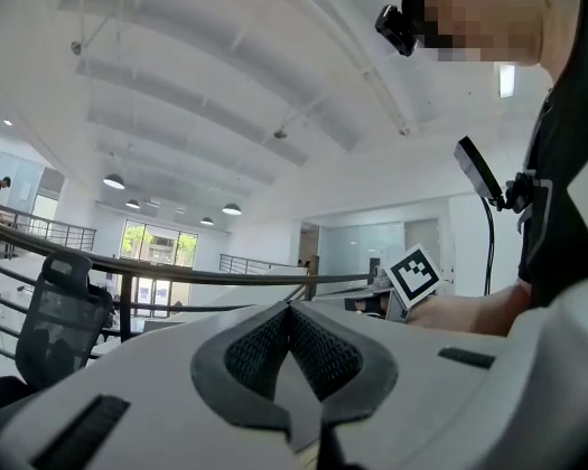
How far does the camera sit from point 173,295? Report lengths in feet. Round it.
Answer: 23
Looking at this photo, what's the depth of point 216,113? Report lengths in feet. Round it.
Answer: 9
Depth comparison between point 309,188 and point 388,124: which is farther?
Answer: point 309,188
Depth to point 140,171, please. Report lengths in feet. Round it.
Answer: 14
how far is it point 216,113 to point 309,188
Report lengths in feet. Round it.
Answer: 9
